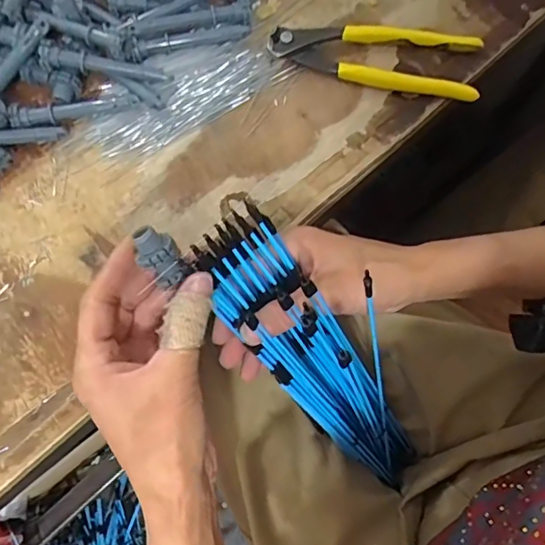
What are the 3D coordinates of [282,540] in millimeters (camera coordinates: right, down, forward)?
(8, 218, 409)

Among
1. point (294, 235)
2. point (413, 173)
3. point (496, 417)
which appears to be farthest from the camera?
point (413, 173)

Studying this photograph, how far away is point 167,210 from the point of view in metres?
0.378

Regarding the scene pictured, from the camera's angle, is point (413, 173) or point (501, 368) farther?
point (413, 173)

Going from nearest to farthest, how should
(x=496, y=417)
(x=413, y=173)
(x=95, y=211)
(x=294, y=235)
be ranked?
1. (x=294, y=235)
2. (x=95, y=211)
3. (x=496, y=417)
4. (x=413, y=173)

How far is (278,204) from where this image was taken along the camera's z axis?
0.375m

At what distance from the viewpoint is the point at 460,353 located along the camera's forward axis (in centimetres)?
44.4

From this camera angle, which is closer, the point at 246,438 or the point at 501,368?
the point at 246,438

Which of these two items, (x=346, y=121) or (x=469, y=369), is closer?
(x=346, y=121)

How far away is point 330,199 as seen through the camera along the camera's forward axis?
38.1 cm

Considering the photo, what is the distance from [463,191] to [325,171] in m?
0.676

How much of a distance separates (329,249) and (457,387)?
211mm

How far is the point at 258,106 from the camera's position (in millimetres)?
401

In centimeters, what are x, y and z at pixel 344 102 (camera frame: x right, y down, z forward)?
(5.7, -13.6, 40.0)

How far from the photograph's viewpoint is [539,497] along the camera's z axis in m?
0.290

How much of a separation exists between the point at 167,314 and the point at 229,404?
0.156 meters

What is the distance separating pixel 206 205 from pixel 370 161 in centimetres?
13.1

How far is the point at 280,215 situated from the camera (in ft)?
1.226

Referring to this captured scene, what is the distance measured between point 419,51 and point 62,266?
0.329m

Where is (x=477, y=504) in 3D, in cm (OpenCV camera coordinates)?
(15.5, 17.6, 38.1)

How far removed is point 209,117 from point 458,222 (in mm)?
747

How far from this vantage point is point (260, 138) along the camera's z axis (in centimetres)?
39.5

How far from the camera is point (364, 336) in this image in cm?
44.3
